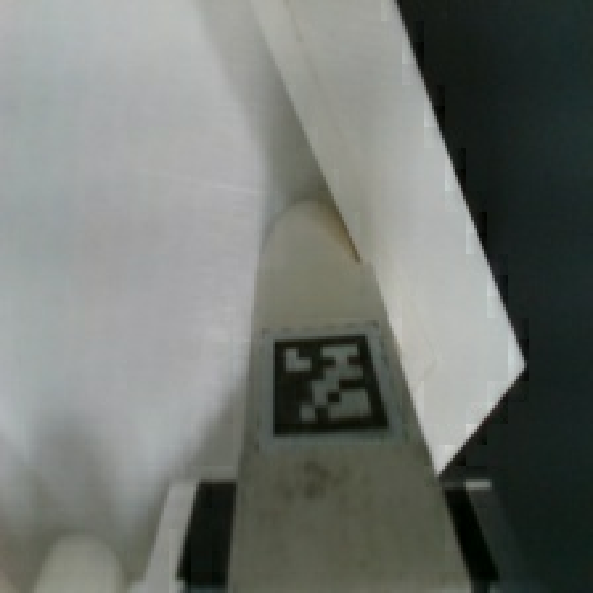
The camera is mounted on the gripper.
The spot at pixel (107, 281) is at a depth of 0.140 metres.
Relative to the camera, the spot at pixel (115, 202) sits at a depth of 0.134 metres.
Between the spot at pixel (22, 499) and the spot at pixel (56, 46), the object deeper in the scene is the spot at pixel (22, 499).
